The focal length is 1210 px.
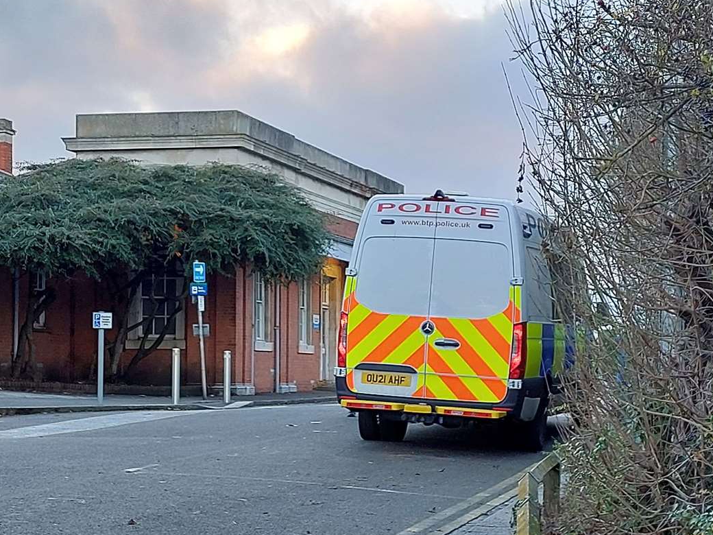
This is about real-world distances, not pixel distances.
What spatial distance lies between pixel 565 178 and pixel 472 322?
6625 mm

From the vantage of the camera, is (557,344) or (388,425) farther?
(388,425)

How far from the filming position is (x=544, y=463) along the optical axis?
23.8 feet

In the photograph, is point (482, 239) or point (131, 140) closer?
point (482, 239)

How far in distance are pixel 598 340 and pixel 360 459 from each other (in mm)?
6736

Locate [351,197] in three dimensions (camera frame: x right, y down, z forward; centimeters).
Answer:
(-16, -219, 3798)

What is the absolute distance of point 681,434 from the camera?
5895 mm

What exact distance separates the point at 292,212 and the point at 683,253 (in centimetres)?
2285

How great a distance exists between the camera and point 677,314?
19.6 ft

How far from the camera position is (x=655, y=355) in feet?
19.9

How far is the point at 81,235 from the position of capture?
26333 millimetres

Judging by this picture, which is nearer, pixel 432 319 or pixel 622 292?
pixel 622 292

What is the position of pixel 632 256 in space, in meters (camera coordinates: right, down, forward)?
(1.40, -0.06, 6.11)

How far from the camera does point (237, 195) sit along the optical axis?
28183 mm

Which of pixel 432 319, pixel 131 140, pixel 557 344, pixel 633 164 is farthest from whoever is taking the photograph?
pixel 131 140

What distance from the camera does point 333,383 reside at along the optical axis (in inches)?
1483

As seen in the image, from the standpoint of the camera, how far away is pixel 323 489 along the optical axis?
35.8ft

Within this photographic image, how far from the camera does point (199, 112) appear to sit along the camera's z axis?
30967mm

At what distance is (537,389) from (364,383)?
1.92 m

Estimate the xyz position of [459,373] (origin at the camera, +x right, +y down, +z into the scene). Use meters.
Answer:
(1.12, 1.15, 13.02)

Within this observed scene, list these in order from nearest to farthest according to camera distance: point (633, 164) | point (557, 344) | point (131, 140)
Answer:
point (633, 164) → point (557, 344) → point (131, 140)

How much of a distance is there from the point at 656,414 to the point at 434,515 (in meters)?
4.29

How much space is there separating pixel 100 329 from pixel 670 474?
18.7m
